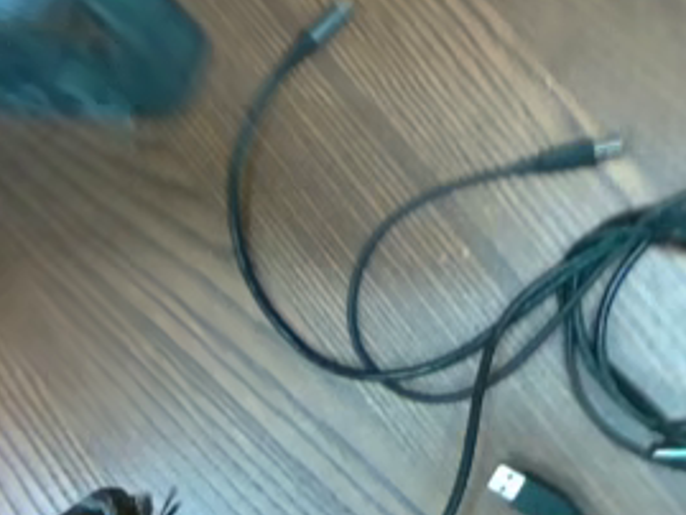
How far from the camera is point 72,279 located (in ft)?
1.411

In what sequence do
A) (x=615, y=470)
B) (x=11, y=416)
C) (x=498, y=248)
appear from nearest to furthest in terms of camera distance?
(x=615, y=470), (x=498, y=248), (x=11, y=416)

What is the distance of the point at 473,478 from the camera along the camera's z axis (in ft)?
1.206

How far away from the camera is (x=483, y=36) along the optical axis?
0.390m

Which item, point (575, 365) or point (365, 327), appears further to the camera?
point (365, 327)

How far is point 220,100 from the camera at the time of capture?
422 millimetres

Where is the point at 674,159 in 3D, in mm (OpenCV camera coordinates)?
(151, -45, 360)

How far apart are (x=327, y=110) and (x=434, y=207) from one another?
7.2 cm

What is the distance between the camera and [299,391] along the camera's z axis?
15.46 inches

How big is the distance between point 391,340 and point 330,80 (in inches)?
5.14

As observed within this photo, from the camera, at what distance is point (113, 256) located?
0.426 m

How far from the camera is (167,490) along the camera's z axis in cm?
40.4

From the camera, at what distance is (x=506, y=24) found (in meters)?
0.388

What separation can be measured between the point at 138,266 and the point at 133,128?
7.0 centimetres

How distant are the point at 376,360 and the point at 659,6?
0.697ft

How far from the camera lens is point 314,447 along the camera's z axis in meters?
0.388

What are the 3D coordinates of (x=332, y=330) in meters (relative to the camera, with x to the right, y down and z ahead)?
(-0.003, 0.034, 0.392)

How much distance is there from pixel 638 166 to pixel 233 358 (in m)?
0.209

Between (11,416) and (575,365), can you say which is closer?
(575,365)

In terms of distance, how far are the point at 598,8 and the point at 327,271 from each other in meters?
0.179

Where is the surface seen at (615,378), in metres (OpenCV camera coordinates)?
(0.121, 0.053, 0.355)

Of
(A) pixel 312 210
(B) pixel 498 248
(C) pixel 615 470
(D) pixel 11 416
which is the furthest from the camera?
(D) pixel 11 416

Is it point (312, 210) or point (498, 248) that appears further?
point (312, 210)
